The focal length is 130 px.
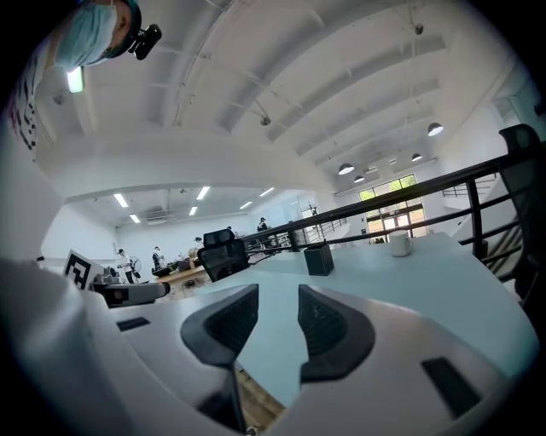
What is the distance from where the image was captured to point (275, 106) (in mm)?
2592

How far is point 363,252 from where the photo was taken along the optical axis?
0.62 meters

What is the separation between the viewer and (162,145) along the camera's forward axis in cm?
193.1

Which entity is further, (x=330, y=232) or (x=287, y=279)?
(x=330, y=232)

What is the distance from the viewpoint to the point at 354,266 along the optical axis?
0.51 m

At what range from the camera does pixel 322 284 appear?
45.6 cm

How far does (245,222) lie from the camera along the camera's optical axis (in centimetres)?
639.0

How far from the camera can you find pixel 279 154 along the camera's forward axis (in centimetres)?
425.9

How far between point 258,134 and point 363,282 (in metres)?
4.27

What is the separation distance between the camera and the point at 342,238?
92.2cm

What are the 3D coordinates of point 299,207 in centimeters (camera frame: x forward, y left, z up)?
(614.7, -122.7, 62.1)

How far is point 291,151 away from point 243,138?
2182 millimetres

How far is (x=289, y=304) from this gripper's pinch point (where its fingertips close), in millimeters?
374

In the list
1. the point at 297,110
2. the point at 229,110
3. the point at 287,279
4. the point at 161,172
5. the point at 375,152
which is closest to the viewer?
the point at 287,279

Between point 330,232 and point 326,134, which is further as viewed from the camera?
point 330,232

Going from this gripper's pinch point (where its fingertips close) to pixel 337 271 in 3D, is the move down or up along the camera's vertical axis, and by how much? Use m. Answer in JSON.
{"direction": "down", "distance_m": 0.178}

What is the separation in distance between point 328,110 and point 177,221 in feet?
24.22

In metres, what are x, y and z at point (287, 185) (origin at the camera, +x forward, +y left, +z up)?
(4.228, -0.449, 1.178)

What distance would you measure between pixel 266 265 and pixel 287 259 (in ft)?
0.55

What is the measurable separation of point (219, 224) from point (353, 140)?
7.05 meters

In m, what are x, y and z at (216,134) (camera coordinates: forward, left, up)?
(2.665, 1.412, 2.122)

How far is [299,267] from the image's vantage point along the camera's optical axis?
71.8cm

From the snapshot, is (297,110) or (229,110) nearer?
(229,110)

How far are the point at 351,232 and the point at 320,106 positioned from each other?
6.63m

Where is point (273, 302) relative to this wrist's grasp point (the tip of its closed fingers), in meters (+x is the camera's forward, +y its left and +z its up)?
(0.320, -0.006, -0.252)

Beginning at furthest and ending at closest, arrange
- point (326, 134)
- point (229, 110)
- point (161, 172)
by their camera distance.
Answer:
point (326, 134) > point (229, 110) > point (161, 172)

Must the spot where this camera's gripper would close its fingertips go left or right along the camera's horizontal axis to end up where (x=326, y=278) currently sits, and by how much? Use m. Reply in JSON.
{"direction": "right", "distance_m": 0.229}
